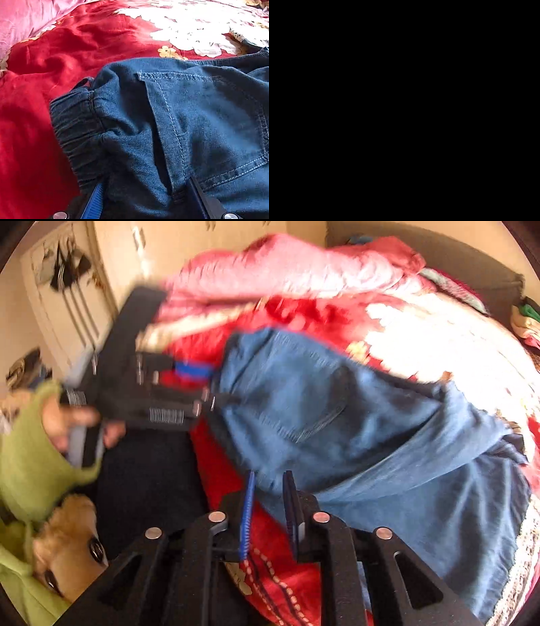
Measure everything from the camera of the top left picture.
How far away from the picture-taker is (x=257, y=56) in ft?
0.648

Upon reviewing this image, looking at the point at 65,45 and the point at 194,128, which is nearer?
the point at 194,128

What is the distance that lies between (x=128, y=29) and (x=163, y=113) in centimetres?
23.0

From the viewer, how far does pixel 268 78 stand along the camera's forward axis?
6.64 inches

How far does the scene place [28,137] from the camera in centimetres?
16.1

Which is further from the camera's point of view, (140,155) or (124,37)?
(124,37)

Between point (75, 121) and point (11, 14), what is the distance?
0.373m

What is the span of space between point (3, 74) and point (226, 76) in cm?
33.3

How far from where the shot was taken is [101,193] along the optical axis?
3.93 inches

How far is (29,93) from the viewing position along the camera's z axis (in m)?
0.202

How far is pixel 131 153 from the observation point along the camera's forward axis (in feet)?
0.354

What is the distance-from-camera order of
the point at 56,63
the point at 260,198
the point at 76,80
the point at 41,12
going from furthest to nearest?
1. the point at 41,12
2. the point at 56,63
3. the point at 76,80
4. the point at 260,198

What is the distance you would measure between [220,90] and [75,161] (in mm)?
145

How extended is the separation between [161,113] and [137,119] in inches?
0.68

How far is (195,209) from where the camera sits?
0.283ft

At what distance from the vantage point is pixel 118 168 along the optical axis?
4.39 inches

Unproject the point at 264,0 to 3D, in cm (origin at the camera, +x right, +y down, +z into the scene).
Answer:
(126.2, -118.4, 128.0)

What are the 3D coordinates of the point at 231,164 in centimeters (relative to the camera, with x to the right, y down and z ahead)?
(7.1, 3.8, 11.7)

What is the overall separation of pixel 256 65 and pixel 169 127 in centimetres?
16.8

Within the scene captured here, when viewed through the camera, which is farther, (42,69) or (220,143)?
(42,69)

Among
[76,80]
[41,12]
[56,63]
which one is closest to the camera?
[76,80]

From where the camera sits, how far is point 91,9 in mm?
570

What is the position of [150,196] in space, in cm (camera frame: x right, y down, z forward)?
(1.0, 5.2, 10.2)
